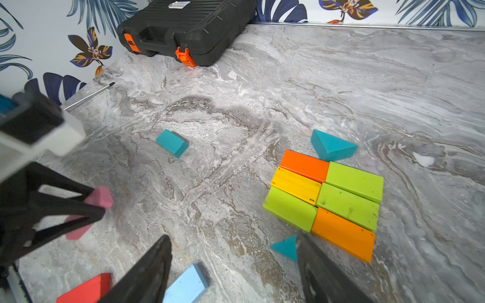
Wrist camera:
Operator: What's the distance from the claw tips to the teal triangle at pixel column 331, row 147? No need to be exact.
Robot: 0.20 m
